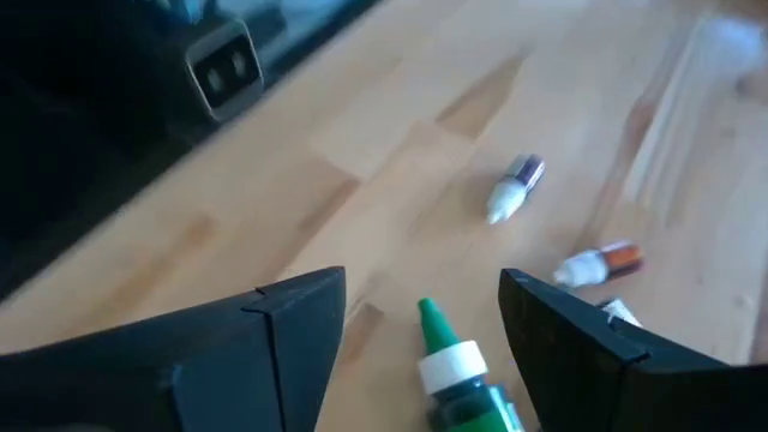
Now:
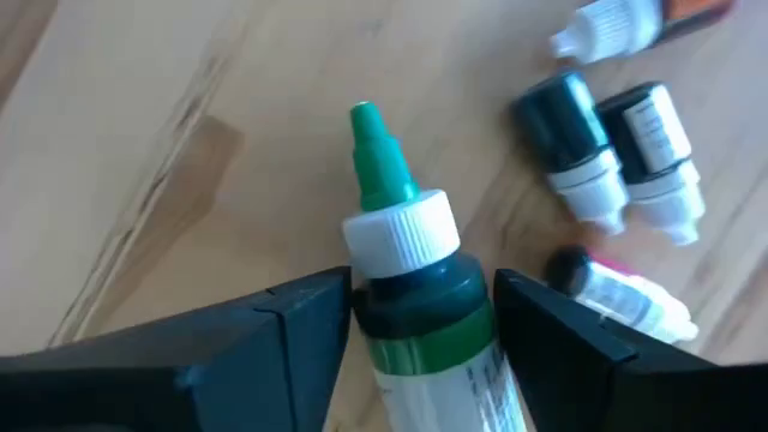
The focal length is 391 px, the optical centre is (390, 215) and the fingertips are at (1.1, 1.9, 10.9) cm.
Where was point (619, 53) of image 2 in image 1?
[590, 282]
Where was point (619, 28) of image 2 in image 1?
[585, 269]
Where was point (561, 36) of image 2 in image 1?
[556, 273]
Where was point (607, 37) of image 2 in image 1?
[580, 274]
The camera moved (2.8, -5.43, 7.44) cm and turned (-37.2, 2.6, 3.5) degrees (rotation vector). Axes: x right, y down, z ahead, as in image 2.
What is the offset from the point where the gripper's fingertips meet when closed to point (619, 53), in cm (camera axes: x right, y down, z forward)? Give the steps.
Same point in image 1: (590, 282)
Lens distortion: too large to triangulate
Depth ≈ 10.4 cm
Right of the camera = (x - centre x) * depth / focal length = (619 - 390) * 10.4 / 391 = 6.1 cm
Down from the camera = (y - centre y) * depth / focal length = (53 - 215) * 10.4 / 391 = -4.3 cm
Offset = (right, down, depth) - fingertips = (6.1, -4.3, 10.4) - (1.1, 1.9, 10.9) = (5.0, -6.2, -0.5) cm
Would closing now pinch that exact spot? no
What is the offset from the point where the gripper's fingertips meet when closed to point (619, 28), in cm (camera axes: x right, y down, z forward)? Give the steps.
Same point in image 1: (585, 269)
Lens distortion: too large to triangulate
Depth ≈ 9.8 cm
Right of the camera ≈ 5.9 cm
Down from the camera ≈ -4.8 cm
Offset = (right, down, depth) - fingertips = (5.9, -4.8, 9.8) - (1.1, 1.9, 10.9) = (4.8, -6.7, -1.1) cm
Would closing now pinch that exact spot? no
